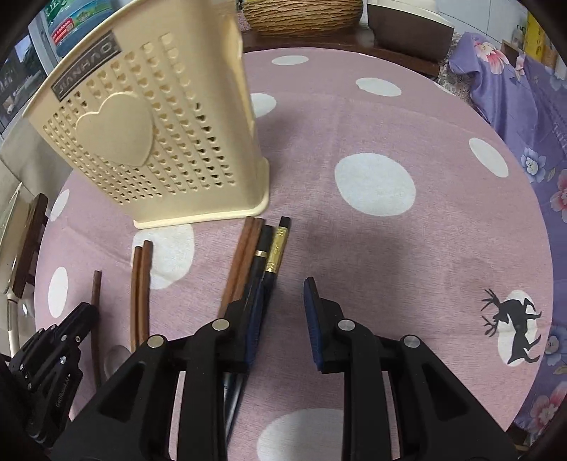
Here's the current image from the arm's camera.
Query: Is the point at (120, 148) located more distant from the camera compared to the point at (276, 338)?
(A) Yes
(B) No
Result: (B)
Query: Distance of the point at (118, 200) from the lens?
(A) 23.8 centimetres
(B) 13.5 centimetres
Result: (B)
Query: Compute the norm of the vector from the point at (276, 338) to the point at (326, 408).
(A) 5.5 centimetres
(B) 9.2 centimetres
(C) 15.4 centimetres
Result: (A)
Query: What's the camera's distance to the point at (326, 63)?
(A) 30.1 centimetres
(B) 62.7 centimetres
Result: (A)
Query: So how far away from us is the point at (127, 120) in this picture?
(A) 5.1 centimetres
(B) 7.5 centimetres
(C) 3.4 centimetres
Result: (B)
Query: Can you measure the point at (127, 120) to the point at (118, 200)?
(A) 8.7 centimetres
(B) 4.2 centimetres
(C) 18.2 centimetres
Result: (A)
Query: How far off is the point at (113, 145) from whoever took this picture?
(A) 4.5 centimetres
(B) 8.6 centimetres
Result: (B)
